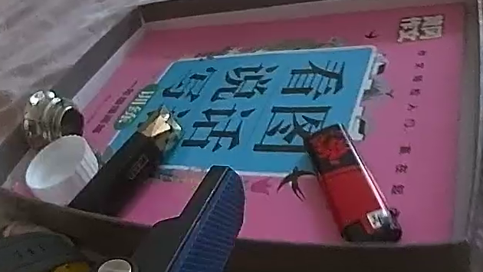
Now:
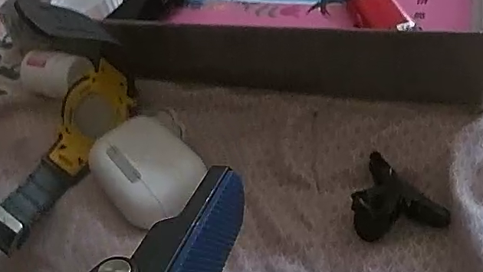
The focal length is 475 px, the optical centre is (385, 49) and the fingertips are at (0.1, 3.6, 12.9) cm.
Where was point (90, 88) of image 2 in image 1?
out of view
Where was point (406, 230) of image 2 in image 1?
out of view
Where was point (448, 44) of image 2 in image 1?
[415, 258]
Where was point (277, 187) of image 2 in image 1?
out of view
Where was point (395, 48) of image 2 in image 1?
[363, 261]
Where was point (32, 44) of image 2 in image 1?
[14, 213]
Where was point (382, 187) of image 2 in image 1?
out of view
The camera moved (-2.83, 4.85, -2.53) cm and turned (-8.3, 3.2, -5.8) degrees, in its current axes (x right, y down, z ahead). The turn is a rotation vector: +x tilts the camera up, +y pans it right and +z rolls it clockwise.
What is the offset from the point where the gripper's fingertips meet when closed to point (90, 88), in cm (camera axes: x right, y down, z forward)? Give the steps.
Same point in image 1: out of view, so can't triangulate
Estimated depth ≈ 20.5 cm
Right of the camera ≈ -14.8 cm
Down from the camera ≈ 2.0 cm
Offset = (right, down, depth) - fingertips = (-14.8, 2.0, 20.5) - (0.1, 3.6, 12.9) = (-14.9, -1.6, 7.6) cm
Between the fingers? no
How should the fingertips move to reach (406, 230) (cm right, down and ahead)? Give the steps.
Same point in image 1: out of view, so can't triangulate
Estimated depth ≈ 16.6 cm
Right of the camera ≈ 0.8 cm
Down from the camera ≈ 6.7 cm
Offset = (right, down, depth) - fingertips = (0.8, 6.7, 16.6) - (0.1, 3.6, 12.9) = (0.7, 3.1, 3.7) cm
Between the fingers? no
